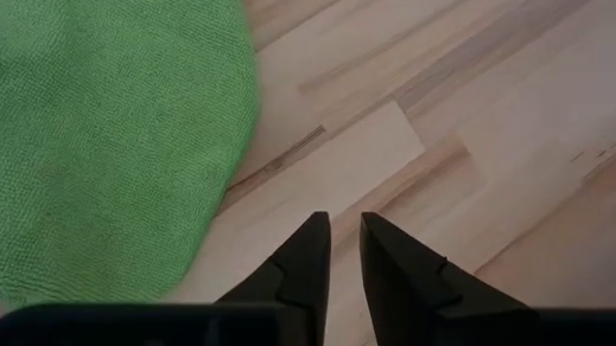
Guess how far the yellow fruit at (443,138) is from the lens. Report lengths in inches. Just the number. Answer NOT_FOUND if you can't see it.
NOT_FOUND

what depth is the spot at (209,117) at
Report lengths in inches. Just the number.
8.8

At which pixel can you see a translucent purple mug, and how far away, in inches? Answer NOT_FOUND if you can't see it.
NOT_FOUND

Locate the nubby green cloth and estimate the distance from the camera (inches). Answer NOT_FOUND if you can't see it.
(63,106), 8.2 in

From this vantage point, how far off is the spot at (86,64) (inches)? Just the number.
8.4

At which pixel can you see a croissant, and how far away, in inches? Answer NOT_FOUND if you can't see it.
NOT_FOUND

